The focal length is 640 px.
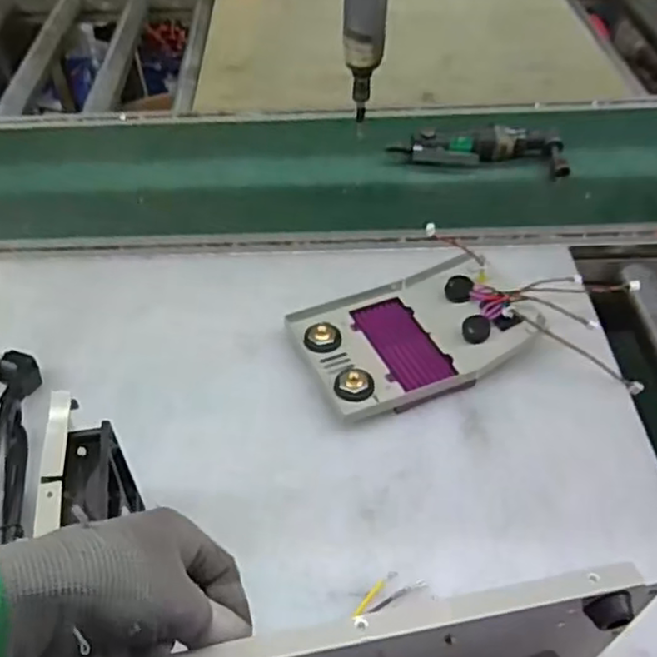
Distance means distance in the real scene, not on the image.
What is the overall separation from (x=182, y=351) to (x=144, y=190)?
344mm

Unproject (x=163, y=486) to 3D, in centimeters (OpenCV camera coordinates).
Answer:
(-14.6, 14.3, 54.0)

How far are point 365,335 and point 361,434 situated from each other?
12.8 cm

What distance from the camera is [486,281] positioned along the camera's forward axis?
70.2 centimetres

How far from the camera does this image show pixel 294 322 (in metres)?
0.68

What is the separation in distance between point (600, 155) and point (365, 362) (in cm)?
55.1

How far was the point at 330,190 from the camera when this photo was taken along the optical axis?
91.3cm

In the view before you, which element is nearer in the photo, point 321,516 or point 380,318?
point 321,516

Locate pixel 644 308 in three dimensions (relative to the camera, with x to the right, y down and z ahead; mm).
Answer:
(359, -12, 763)

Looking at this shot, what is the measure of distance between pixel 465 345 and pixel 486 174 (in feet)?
1.18

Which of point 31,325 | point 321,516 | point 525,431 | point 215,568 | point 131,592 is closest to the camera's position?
point 131,592

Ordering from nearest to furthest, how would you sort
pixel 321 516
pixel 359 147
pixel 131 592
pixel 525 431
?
pixel 131 592 < pixel 321 516 < pixel 525 431 < pixel 359 147

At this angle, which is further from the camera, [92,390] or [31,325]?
[31,325]

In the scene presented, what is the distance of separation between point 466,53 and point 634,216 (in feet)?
1.69

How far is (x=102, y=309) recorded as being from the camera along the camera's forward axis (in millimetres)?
712

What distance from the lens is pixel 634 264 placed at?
81.8 cm

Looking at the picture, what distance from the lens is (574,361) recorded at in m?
0.64

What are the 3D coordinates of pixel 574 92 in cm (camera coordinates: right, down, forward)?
(38.9, -35.7, 112.7)

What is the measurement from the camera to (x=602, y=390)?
0.63 m

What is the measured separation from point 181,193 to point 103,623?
72.1 centimetres

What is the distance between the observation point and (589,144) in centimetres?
100.4

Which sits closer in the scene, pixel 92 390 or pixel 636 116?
pixel 92 390

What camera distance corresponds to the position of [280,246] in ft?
2.68
